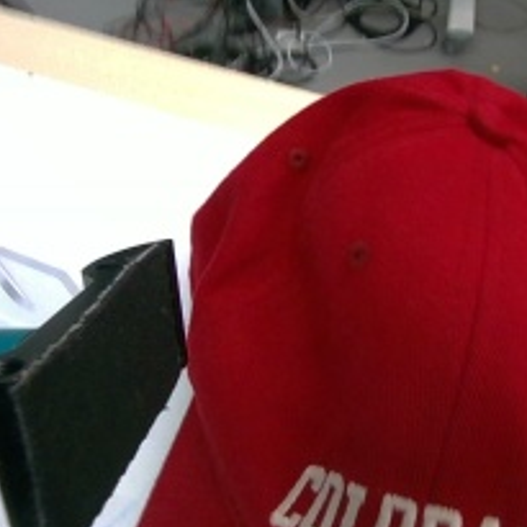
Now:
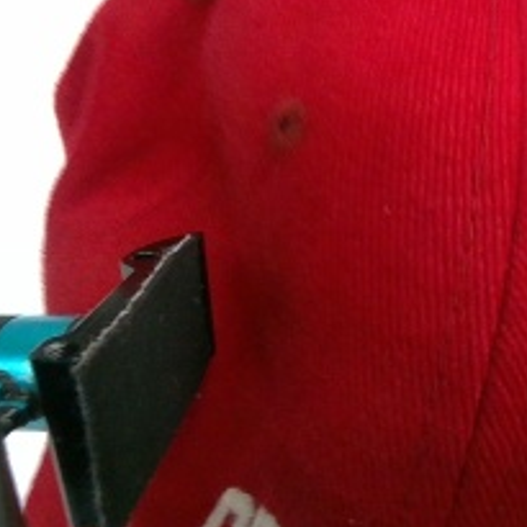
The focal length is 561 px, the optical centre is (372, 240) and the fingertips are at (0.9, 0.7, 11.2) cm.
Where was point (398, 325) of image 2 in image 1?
[413, 361]
